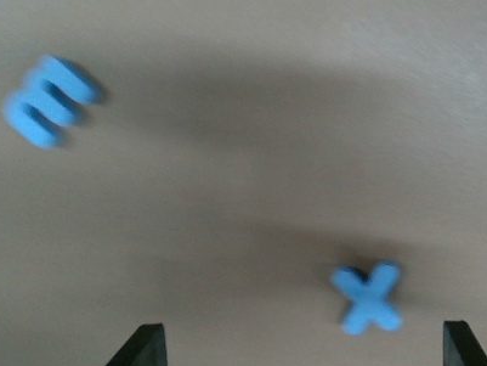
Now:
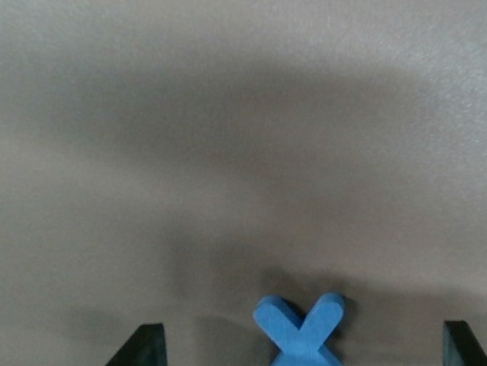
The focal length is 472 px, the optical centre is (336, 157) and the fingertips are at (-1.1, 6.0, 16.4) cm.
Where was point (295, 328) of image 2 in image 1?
[361, 286]
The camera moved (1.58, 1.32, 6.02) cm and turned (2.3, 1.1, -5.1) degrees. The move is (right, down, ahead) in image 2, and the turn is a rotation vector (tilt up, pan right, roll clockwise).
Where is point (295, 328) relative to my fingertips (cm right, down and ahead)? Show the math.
Same point in image 1: (361, 286)
Lens distortion: small
With the camera's turn undone = (361, 286) rotated by (-2.3, -1.1, 5.1) degrees = (340, 308)
Shift in x = 340 − 295 = 45 px
Pixels from centre = 340 − 336 = 4 px
Depth = (focal length × move right − pixels from centre × move ahead) ÷ shift = (472 × 1.58 − 4 × 6.02) ÷ 45 = (745.76 − 24.08) ÷ 45 = 721.68 ÷ 45 = 16.0 cm
Right of the camera = (x − centre x) × depth ÷ focal length = (295 − 336) × 16.0 ÷ 472 = -1.4 cm
Down from the camera = (y − centre y) × depth ÷ focal length = (328 − 157) × 16.0 ÷ 472 = 5.8 cm
From the fingertips = (right, down, depth) − fingertips = (-1.4, 5.8, 16.0) − (-1.1, 6.0, 16.4) = (-0.3, -0.2, -0.4) cm
Between the fingers? yes
